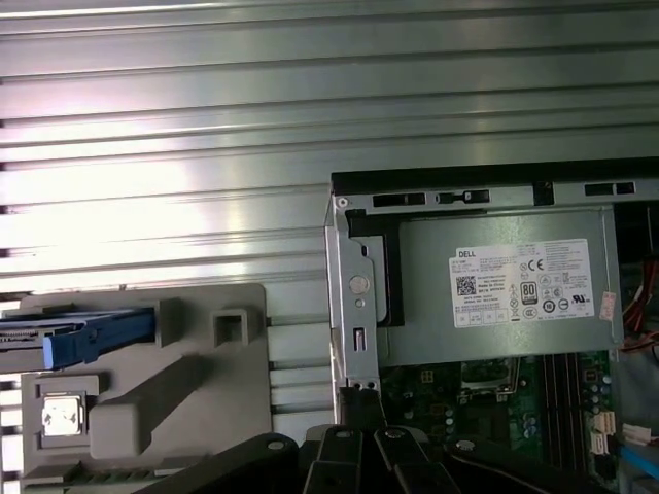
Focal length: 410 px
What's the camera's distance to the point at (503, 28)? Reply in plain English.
39.0 cm or so.
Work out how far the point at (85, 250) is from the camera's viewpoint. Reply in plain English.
It's 36.9 cm away.
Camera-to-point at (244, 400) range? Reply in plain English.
36.2 cm, roughly.
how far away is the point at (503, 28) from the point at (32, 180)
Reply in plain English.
Looks like 46.7 cm.
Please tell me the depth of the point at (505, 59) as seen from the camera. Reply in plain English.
38.9 cm from the camera.
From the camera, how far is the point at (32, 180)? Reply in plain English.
It's about 37.0 cm away.
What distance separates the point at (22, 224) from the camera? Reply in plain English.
The depth is 36.8 cm.
